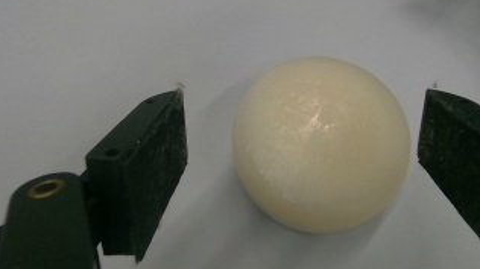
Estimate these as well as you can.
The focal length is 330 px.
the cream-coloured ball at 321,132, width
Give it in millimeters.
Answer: About 63mm, judging by the image.
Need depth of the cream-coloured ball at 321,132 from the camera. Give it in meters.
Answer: Depth: 0.115m.
